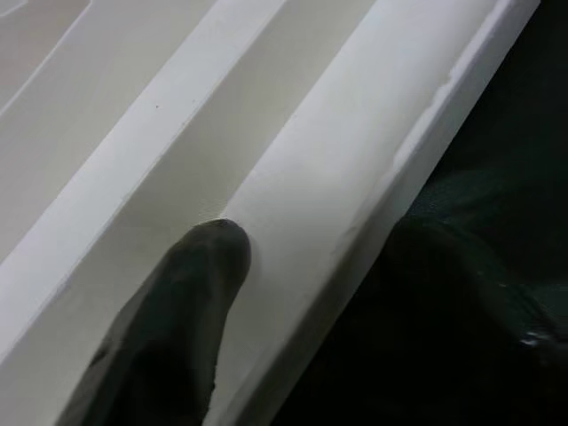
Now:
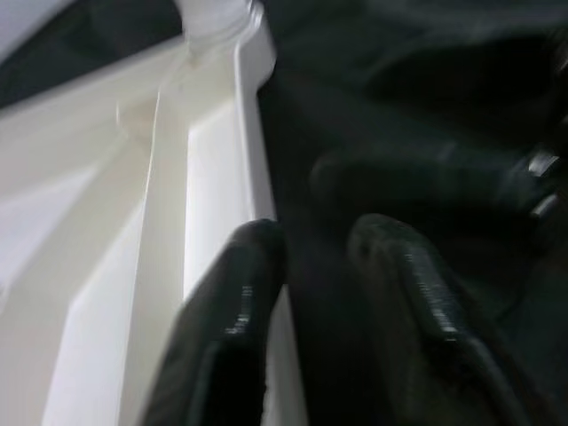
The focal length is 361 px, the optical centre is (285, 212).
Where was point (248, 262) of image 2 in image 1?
on the gripper
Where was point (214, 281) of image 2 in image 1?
on the gripper
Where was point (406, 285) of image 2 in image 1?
on the gripper
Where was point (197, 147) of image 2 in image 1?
out of view
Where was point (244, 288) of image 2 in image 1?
on the gripper
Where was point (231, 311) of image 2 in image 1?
on the gripper
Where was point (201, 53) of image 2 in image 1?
out of view
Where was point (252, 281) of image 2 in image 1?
on the gripper
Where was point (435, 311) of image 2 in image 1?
on the gripper
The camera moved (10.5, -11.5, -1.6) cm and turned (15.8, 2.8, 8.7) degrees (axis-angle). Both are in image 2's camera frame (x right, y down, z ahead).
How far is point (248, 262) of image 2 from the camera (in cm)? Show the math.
In image 1: it moves with the camera, so can't triangulate
Depth ≈ 7.1 cm
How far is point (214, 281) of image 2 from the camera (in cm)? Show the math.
In image 1: it moves with the camera, so can't triangulate
Depth ≈ 6.7 cm
